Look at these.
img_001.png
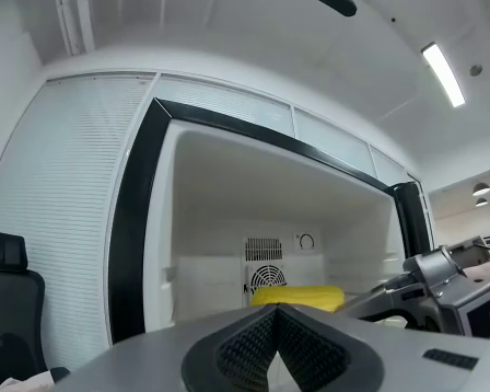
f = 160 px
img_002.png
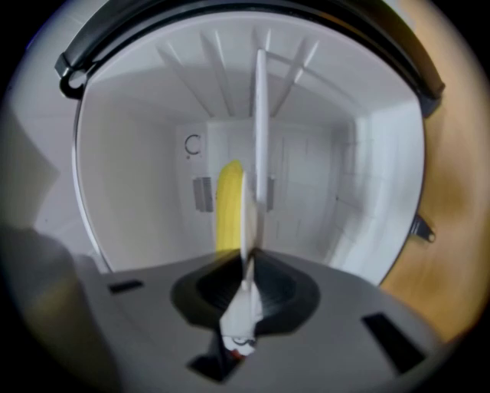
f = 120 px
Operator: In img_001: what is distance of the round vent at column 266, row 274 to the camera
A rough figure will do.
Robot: 12 in.
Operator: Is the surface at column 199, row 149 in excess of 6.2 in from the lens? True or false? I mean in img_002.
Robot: True.
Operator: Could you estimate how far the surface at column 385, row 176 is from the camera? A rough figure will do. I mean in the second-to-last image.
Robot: 61 in.
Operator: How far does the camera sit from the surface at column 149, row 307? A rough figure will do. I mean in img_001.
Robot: 3 in.
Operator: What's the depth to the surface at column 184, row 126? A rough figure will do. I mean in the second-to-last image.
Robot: 5 in.
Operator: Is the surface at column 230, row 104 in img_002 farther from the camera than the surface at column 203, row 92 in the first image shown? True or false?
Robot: False.
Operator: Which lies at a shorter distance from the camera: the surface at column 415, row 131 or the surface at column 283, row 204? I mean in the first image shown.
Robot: The surface at column 283, row 204.
